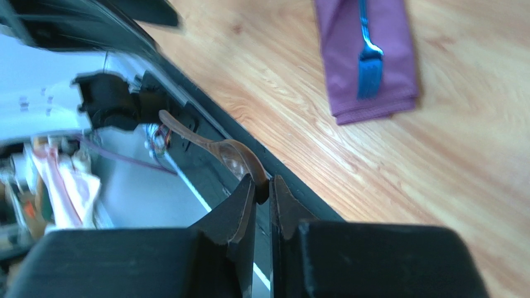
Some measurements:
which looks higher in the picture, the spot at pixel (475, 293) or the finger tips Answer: The finger tips.
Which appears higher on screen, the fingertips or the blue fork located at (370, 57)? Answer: The blue fork located at (370, 57).
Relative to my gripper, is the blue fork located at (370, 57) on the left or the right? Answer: Right.
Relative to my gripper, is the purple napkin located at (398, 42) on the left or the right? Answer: Right.
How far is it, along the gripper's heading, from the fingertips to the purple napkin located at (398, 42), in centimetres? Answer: 15.3 centimetres.
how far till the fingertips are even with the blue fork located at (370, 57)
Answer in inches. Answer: 6.1 inches.
